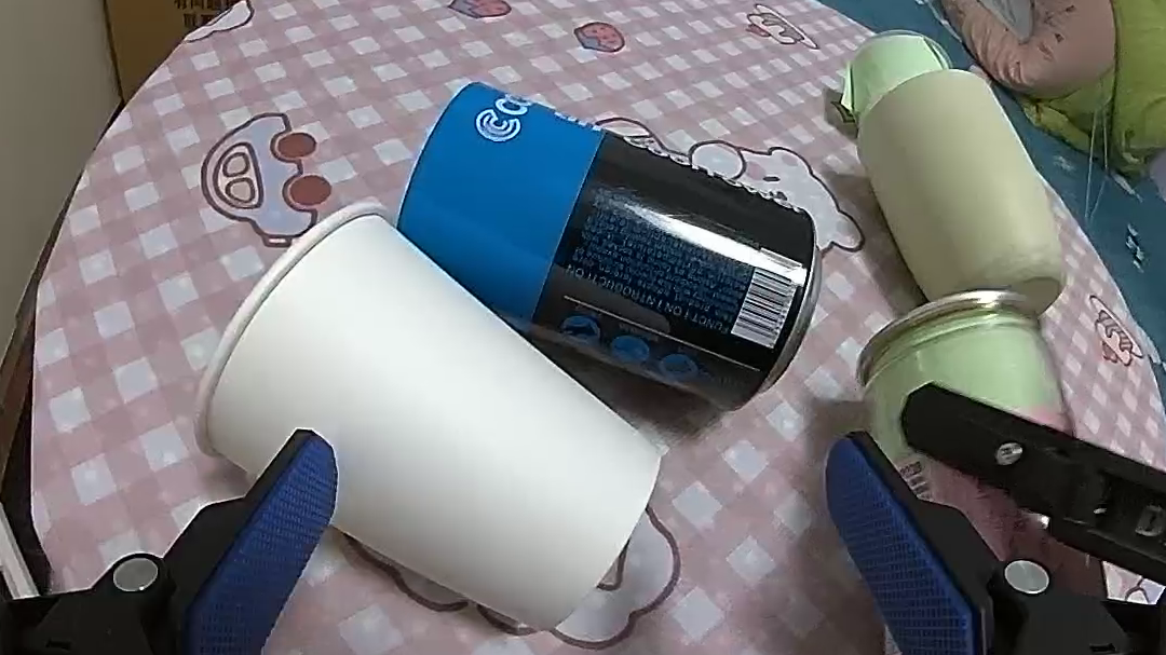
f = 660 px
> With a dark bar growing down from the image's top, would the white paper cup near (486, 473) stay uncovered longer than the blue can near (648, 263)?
yes
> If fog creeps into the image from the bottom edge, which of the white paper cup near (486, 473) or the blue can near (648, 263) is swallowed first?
the white paper cup
